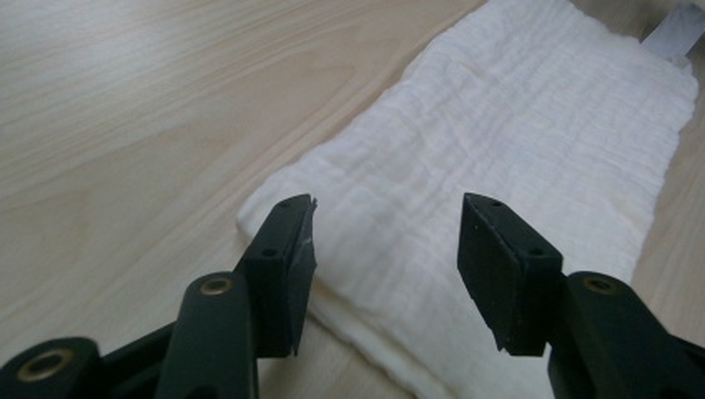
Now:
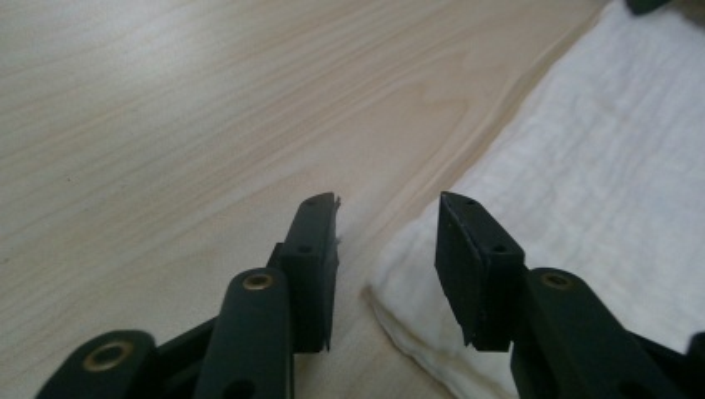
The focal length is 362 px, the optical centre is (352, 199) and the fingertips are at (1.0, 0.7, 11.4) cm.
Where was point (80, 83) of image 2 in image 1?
out of view
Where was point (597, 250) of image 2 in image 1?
[456, 190]
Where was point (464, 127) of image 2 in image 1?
[348, 88]
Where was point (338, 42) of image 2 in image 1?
[236, 15]
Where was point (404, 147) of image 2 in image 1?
[288, 105]
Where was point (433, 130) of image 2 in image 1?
[317, 91]
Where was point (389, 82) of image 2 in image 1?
[282, 50]
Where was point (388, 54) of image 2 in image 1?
[284, 26]
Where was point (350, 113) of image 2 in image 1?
[239, 76]
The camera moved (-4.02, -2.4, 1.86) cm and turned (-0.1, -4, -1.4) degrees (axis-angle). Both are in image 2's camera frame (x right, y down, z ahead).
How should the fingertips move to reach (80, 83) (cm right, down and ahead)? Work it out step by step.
Match in image 1: out of view, so can't triangulate
Depth ~ 14.5 cm
Right of the camera = (x - centre x) * depth / focal length = (80 - 352) * 14.5 / 362 = -10.9 cm
Down from the camera = (y - centre y) * depth / focal length = (83 - 199) * 14.5 / 362 = -4.6 cm
Offset = (right, down, depth) - fingertips = (-10.9, -4.6, 14.5) - (1.0, 0.7, 11.4) = (-11.9, -5.3, 3.1) cm
Is that point where the fingertips would close? no
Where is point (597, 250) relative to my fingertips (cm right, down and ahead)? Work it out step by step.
Match in image 1: (456, 190)
Lens distortion: small
Without the rotation = (456, 190) rotated by (0.1, 4, 1.4) degrees = (484, 192)
Shift in x = 484 - 597 = -113 px
Pixels from centre = 484 - 352 = 132 px
Depth = (focal length * move right - pixels from centre * move ahead) / shift = (362 * (-4.02) - 132 * 1.86) / (-113) = (-1455.24 - 245.52) / (-113) = -1700.76 / (-113) = 15.1 cm
Right of the camera = (x - centre x) * depth / focal length = (597 - 352) * 15.1 / 362 = 10.2 cm
Down from the camera = (y - centre y) * depth / focal length = (250 - 199) * 15.1 / 362 = 2.1 cm
Offset = (right, down, depth) - fingertips = (10.2, 2.1, 15.1) - (1.0, 0.7, 11.4) = (9.2, 1.4, 3.7) cm
Is that point where the fingertips would close? no
